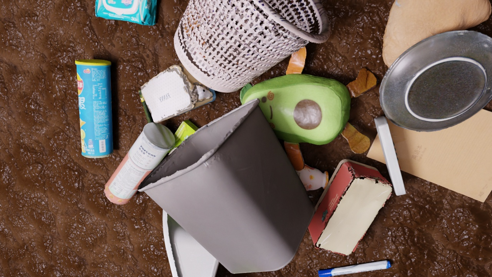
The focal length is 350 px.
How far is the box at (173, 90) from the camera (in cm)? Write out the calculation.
Opposite edges: (152, 120), (214, 90)
Physical span parallel to the image plane ≈ 13.3 cm
Span in the image = sqrt((214 - 152)^2 + (120 - 90)^2) = 69 px
Distance = focal length * physical span / span in the image = 350 * 13.3 / 69 = 67.5 cm
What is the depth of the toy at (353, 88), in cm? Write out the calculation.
Opposite edges: (303, 47), (303, 168)
Physical span parallel to the image plane ≈ 21.7 cm
Span in the image = 168 - 47 = 121 px
Distance = focal length * physical span / span in the image = 350 * 21.7 / 121 = 62.8 cm
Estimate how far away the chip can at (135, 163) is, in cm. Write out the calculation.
Opposite edges: (165, 126), (114, 203)
Physical span parallel to the image plane ≈ 20.2 cm
Span in the image = sqrt((165 - 114)^2 + (203 - 126)^2) = 92 px
Distance = focal length * physical span / span in the image = 350 * 20.2 / 92 = 76.8 cm
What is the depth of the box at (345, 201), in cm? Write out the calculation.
Opposite edges: (371, 166), (326, 250)
Physical span parallel to the image plane ≈ 17.4 cm
Span in the image = sqrt((371 - 326)^2 + (250 - 166)^2) = 95 px
Distance = focal length * physical span / span in the image = 350 * 17.4 / 95 = 64.1 cm
